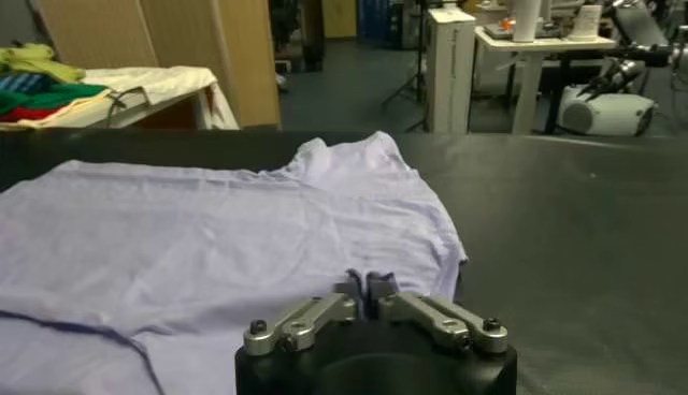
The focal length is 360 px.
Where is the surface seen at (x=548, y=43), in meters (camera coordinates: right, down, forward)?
(0.632, -0.498, 1.092)

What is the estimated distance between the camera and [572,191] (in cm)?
37.9

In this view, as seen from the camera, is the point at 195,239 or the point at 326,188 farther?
the point at 326,188

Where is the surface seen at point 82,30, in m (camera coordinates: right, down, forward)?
(-1.496, -0.978, 1.983)

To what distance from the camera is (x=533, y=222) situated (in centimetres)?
33.9

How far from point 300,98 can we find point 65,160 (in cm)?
330.1

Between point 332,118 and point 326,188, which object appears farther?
point 332,118

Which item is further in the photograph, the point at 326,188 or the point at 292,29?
the point at 292,29

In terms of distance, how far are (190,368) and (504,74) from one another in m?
3.658

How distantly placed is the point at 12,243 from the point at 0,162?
306 millimetres

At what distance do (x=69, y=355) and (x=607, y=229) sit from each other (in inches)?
17.45

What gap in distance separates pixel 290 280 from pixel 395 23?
656.0cm

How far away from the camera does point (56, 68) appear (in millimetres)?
806

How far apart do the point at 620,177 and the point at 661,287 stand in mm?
179

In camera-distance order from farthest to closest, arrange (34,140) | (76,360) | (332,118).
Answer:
(332,118) → (34,140) → (76,360)

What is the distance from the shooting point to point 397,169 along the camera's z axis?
44.7cm

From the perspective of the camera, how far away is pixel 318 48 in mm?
4932

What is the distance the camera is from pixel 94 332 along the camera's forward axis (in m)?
0.253

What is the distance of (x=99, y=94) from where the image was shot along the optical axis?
2.967 feet

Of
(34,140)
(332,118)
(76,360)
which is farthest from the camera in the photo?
(332,118)

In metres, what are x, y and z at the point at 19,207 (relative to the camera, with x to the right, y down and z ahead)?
(-0.396, 0.006, 0.425)

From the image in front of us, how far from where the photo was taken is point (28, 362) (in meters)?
0.233

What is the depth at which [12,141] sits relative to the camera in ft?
2.141
